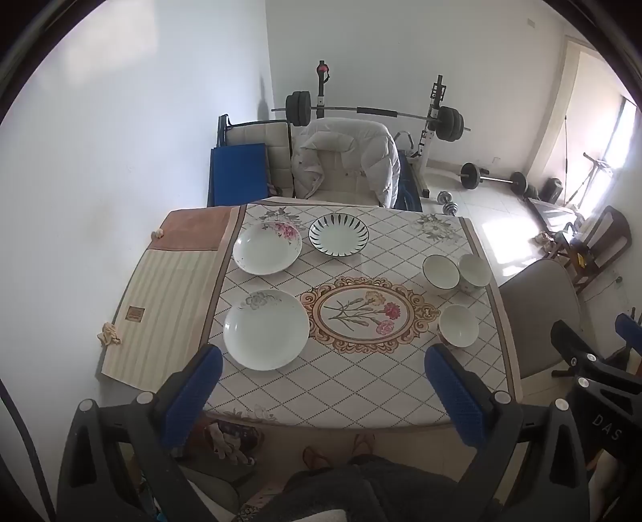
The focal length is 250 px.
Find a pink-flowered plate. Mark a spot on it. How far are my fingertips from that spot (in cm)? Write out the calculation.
Where the fingertips would meet: at (321, 337), depth ~ 13.1 cm
Pink-flowered plate: at (267, 247), depth ~ 74.2 cm
Forward = object depth - fingertip depth = 74.2 - 13.1 = 61.1 cm
Right of the fingertips ~ -16.9 cm
Down from the fingertips ~ -11.5 cm
Straight-line distance = sqrt(forward**2 + right**2 + down**2) = sqrt(61.1**2 + (-16.9)**2 + (-11.5)**2) = 64.4 cm
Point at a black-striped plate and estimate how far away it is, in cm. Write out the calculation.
Position in the image: (338, 234)
Opposite edges: (308, 235), (368, 235)
Size in the image = 368 - 308 = 60 px
Actual size ~ 18.8 cm
Depth = focal length * actual size / size in the image = 250 * 18.8 / 60 = 78.3 cm
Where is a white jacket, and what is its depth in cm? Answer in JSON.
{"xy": [345, 161], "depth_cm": 122.4}
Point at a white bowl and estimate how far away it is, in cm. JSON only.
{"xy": [474, 271], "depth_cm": 63.0}
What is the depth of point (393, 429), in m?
0.45
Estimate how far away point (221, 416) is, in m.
0.46
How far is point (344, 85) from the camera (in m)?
1.78
